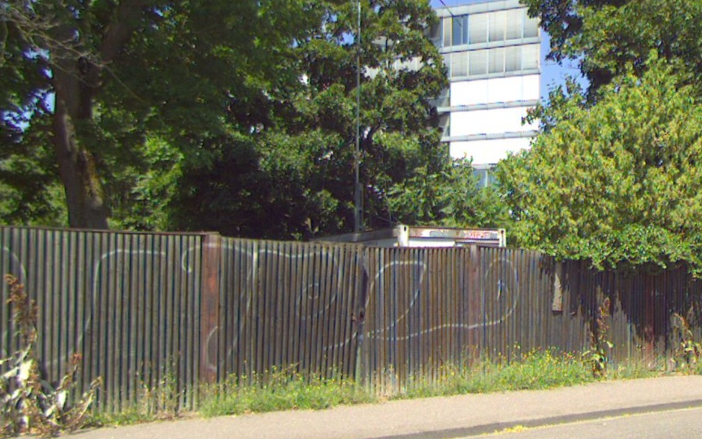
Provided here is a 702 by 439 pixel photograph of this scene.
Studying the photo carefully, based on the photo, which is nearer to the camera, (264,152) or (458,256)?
(458,256)

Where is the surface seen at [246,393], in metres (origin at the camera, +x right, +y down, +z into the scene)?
(-1.22, 1.99, 9.69)

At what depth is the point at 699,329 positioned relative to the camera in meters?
14.0

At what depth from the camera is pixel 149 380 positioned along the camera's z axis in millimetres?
9402

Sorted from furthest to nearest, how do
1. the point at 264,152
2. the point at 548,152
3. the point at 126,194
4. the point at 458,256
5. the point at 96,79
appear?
the point at 126,194
the point at 264,152
the point at 96,79
the point at 548,152
the point at 458,256

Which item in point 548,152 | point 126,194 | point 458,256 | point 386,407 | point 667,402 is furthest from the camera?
point 126,194

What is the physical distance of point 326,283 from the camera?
1056cm

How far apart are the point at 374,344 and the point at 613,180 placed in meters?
8.00

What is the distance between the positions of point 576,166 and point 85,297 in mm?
13418

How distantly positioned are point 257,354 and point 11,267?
2.90 metres

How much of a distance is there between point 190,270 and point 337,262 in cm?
185

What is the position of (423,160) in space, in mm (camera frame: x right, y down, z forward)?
(3224, -2454, 34892)

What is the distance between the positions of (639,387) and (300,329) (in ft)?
16.0

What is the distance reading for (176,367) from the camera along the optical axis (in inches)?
384

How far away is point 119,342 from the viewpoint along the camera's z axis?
939 centimetres

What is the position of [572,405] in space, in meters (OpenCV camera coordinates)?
(2.72, 2.19, 9.47)

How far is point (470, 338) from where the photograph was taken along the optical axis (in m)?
11.7

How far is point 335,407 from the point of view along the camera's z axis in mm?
9392

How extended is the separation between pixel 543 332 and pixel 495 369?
1.46m

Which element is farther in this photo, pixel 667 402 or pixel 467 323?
pixel 467 323

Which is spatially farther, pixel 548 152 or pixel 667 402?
pixel 548 152

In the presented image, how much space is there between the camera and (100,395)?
9218 mm

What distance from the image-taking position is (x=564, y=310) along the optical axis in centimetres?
1276
